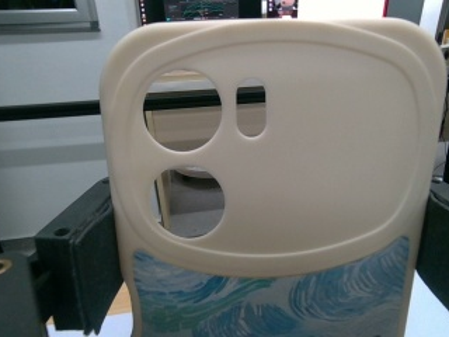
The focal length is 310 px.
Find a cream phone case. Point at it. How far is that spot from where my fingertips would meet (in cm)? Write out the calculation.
Where the fingertips would meet: pixel (262, 185), depth ≈ 11.2 cm
Cream phone case: pixel (274, 174), depth ≈ 7.1 cm
Ahead = object depth − fingertip depth = 7.1 − 11.2 = -4.1 cm
Right of the fingertips ≈ -0.1 cm
Down from the fingertips ≈ -0.5 cm
Total distance = √(ahead² + right² + down²) = √((-4.1)² + (-0.1)² + (-0.5)²) = 4.1 cm
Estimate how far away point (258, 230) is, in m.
0.074
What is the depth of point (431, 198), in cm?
7.5
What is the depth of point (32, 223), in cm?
133.4
